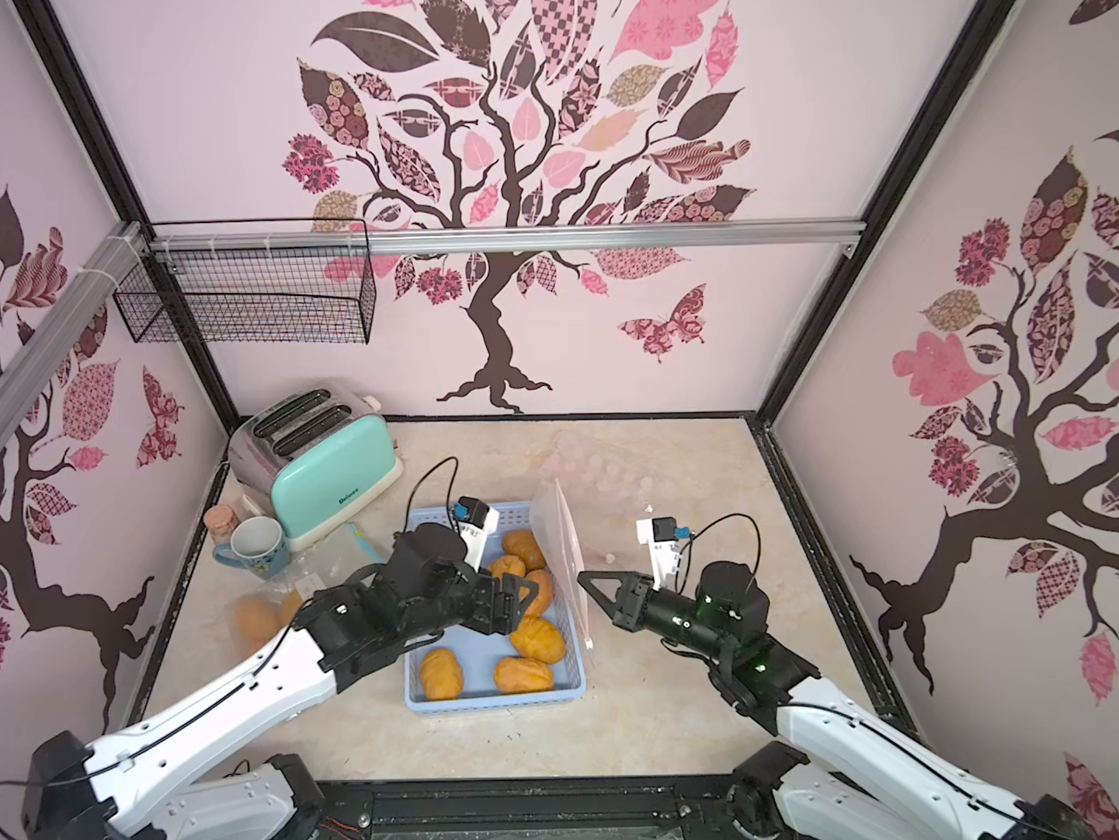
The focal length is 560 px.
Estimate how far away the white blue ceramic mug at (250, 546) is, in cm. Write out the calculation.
Real size: about 9.7 cm
Edges: (250, 517), (250, 575)
Size in the image = 575 - 517 = 58 px
Depth = focal length * real size / size in the image = 560 * 9.7 / 58 = 93.7 cm
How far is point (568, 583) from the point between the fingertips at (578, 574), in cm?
1.8
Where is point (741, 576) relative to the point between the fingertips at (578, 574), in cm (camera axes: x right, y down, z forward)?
15.3, -2.4, -14.5
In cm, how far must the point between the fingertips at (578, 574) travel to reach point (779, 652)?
24.9
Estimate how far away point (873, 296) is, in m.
0.97
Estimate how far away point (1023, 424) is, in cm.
69.6
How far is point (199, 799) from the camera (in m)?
0.53
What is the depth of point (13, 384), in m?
0.66
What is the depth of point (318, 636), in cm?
49.9
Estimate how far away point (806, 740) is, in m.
0.56
